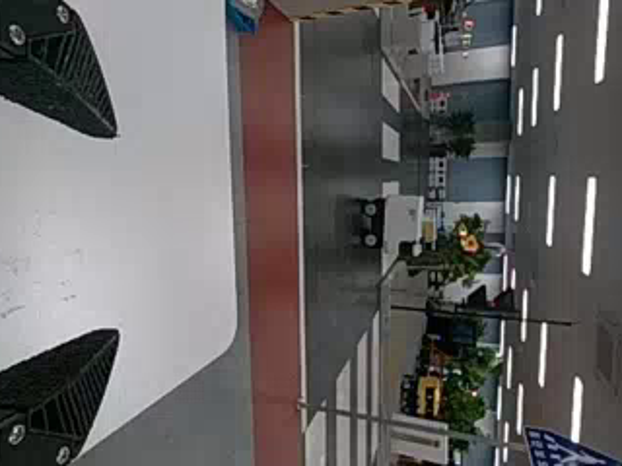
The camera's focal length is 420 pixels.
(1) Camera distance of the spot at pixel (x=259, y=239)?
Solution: 100.0 in.
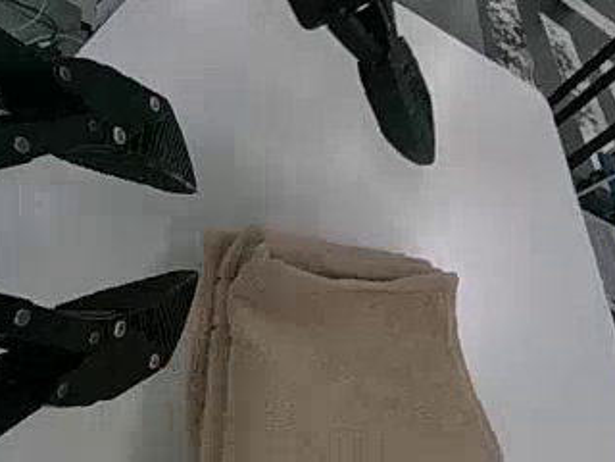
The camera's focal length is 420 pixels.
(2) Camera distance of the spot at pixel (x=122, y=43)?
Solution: 14.7 in.
